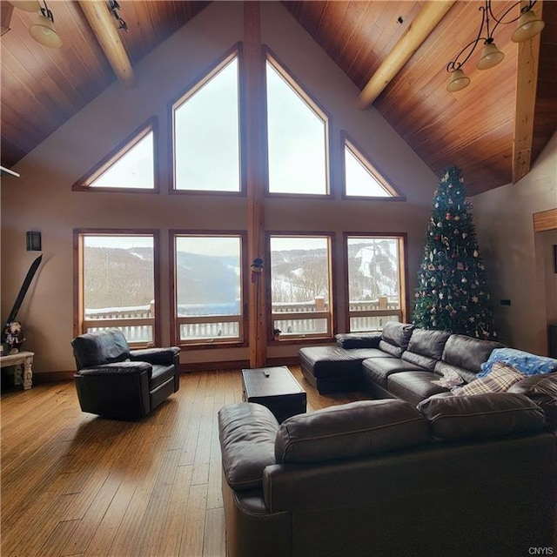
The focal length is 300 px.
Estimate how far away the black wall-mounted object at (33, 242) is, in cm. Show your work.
Endpoints: (33, 230), (33, 251)
Physical span ~ 32.6 cm
Apparent span = 251 - 230 = 21 px
Distance = focal length * physical span / apparent span = 300 * 32.6 / 21 = 465.7 cm
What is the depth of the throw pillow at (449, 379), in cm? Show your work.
Endpoints: (455, 370), (439, 386)
Physical span ~ 22.5 cm
Apparent span = sqrt((455 - 439)**2 + (386 - 370)**2) = 23 px
Distance = focal length * physical span / apparent span = 300 * 22.5 / 23 = 293.5 cm
